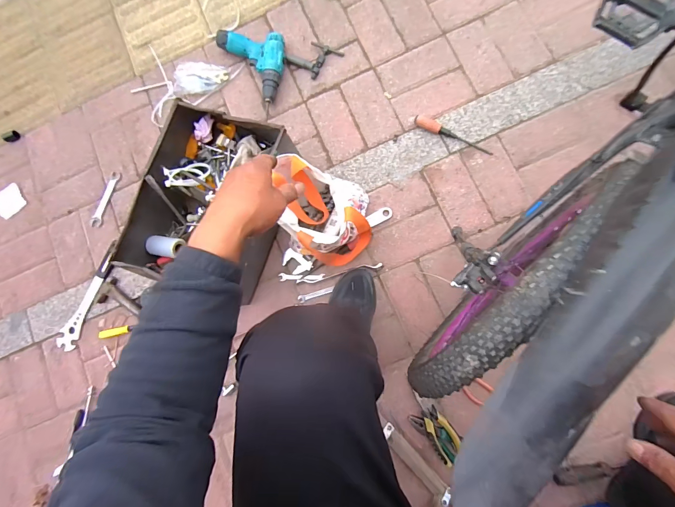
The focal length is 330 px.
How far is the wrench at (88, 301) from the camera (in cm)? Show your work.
Opposite edges: (114, 240), (63, 350)
Real span parallel to the image plane ≈ 33.1 cm
Span in pixels = √((114 - 63)² + (350 - 240)²) = 121 px
Depth = focal length × real span / span in pixels = 330 × 33.1 / 121 = 90.3 cm
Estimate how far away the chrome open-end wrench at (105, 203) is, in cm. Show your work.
Opposite edges: (116, 173), (93, 227)
Real span parallel to the image plane ≈ 16.3 cm
Span in pixels = √((116 - 93)² + (227 - 173)²) = 59 px
Depth = focal length × real span / span in pixels = 330 × 16.3 / 59 = 91.2 cm
